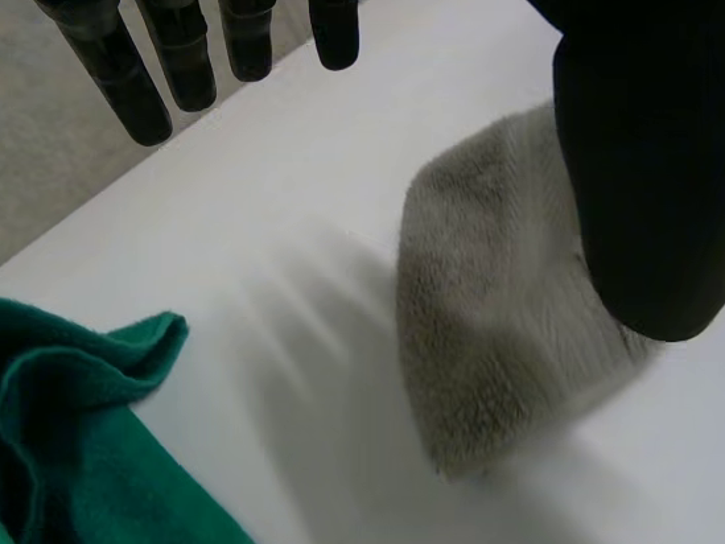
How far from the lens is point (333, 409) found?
0.22 metres

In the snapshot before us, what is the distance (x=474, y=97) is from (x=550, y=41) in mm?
68

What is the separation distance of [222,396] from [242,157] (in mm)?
266

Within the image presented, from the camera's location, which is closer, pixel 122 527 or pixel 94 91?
pixel 122 527

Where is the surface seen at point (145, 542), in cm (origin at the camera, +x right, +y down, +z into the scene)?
(-8.5, 10.6, 20.2)

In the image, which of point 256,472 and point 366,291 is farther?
point 366,291

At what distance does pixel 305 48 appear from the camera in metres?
0.62

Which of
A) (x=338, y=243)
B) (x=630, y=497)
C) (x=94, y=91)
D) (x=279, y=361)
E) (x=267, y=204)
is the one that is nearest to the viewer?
(x=630, y=497)

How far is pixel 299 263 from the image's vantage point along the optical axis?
0.31 meters

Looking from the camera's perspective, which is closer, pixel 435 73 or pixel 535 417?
pixel 535 417

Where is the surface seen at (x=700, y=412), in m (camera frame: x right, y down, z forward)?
(0.107, 0.045, 0.166)

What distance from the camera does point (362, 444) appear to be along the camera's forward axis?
20.7 centimetres

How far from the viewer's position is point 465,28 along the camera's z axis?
440 mm

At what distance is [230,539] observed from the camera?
19.8 centimetres

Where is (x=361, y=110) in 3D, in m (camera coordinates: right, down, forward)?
(-0.001, -0.132, 0.419)

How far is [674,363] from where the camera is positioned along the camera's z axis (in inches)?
7.05

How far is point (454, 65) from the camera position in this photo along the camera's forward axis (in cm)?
39.8

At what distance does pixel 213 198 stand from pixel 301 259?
0.16 metres

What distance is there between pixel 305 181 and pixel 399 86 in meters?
0.12

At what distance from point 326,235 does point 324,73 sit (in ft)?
0.90

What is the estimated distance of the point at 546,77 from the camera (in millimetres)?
328

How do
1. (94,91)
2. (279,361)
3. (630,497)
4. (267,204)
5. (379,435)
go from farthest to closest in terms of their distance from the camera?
(94,91)
(267,204)
(279,361)
(379,435)
(630,497)

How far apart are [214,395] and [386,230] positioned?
127 mm
